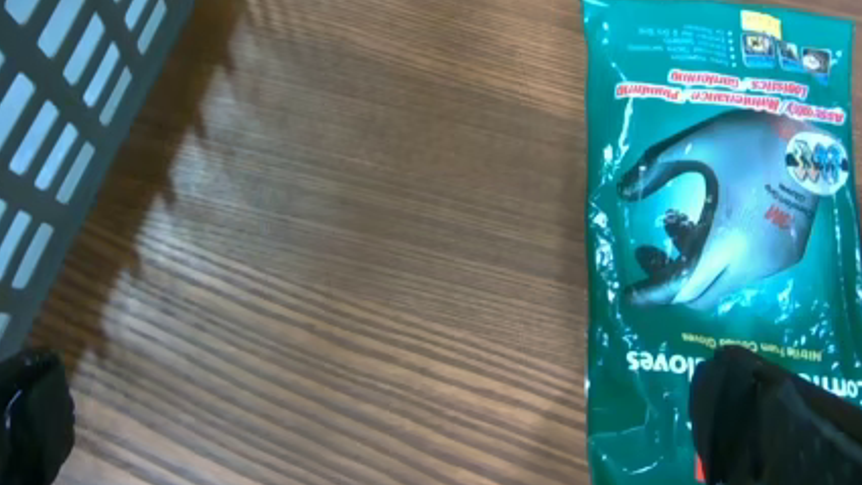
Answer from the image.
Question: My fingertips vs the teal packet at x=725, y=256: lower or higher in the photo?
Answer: Lower.

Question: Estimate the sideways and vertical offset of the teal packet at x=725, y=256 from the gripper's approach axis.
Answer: Right by 6.0 inches; down by 4.0 inches.

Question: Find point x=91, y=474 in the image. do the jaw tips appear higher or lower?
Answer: Higher.

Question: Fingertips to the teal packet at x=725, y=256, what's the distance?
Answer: About 10.0 inches.

